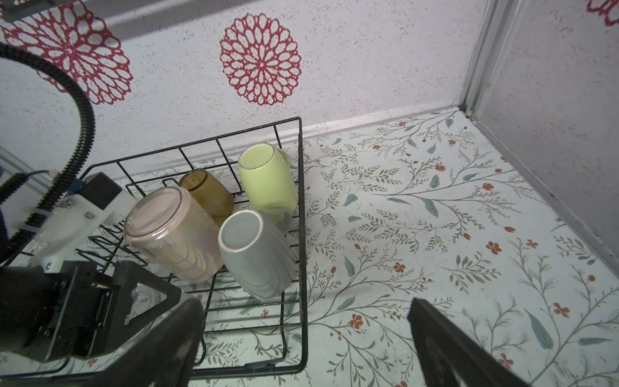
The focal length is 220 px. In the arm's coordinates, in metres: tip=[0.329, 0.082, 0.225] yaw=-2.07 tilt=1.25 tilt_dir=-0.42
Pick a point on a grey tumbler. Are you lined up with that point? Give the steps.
Grey tumbler: at (255, 251)
Spot straight below the gripper: (351, 373)
Error right in the image ≈ -0.076 m
Error up in the image ≈ 0.086 m
Image right, in the arm's axes = (cos(yaw), sin(yaw)) = (cos(-2.07), sin(-2.07)) = (-0.479, -0.878)
Image up, in the arm's axes = (-sin(yaw), cos(yaw)) = (0.878, -0.479)
Move = error right · image right + error up · image up = -0.076 · (-0.479, -0.878) + 0.086 · (0.878, -0.479) = (0.112, 0.026) m
New position = tip + move = (0.329, 0.082) + (0.112, 0.026) = (0.441, 0.108) m
Distance to move = √(0.112² + 0.026²) = 0.115 m
Lined up (within 0.02 m)? 0.115 ≥ 0.02, so no
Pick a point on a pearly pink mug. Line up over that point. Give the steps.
Pearly pink mug: at (171, 234)
Spot straight below the gripper: (351, 373)
Error right in the image ≈ -0.178 m
Error up in the image ≈ 0.111 m
Image right, in the arm's axes = (cos(yaw), sin(yaw)) = (cos(-2.07), sin(-2.07)) = (-0.479, -0.878)
Image up, in the arm's axes = (-sin(yaw), cos(yaw)) = (0.878, -0.479)
Move = error right · image right + error up · image up = -0.178 · (-0.479, -0.878) + 0.111 · (0.878, -0.479) = (0.183, 0.103) m
New position = tip + move = (0.329, 0.082) + (0.183, 0.103) = (0.512, 0.185) m
Distance to move = √(0.183² + 0.103²) = 0.210 m
Already lined up (within 0.02 m)? 0.210 ≥ 0.02, so no
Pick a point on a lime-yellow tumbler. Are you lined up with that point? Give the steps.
Lime-yellow tumbler: at (268, 181)
Spot straight below the gripper: (351, 373)
Error right in the image ≈ -0.078 m
Error up in the image ≈ 0.195 m
Image right, in the arm's axes = (cos(yaw), sin(yaw)) = (cos(-2.07), sin(-2.07)) = (-0.479, -0.878)
Image up, in the arm's axes = (-sin(yaw), cos(yaw)) = (0.878, -0.479)
Move = error right · image right + error up · image up = -0.078 · (-0.479, -0.878) + 0.195 · (0.878, -0.479) = (0.209, -0.025) m
New position = tip + move = (0.329, 0.082) + (0.209, -0.025) = (0.538, 0.057) m
Distance to move = √(0.209² + (-0.025)²) = 0.210 m
Lined up (within 0.02 m)? 0.210 ≥ 0.02, so no
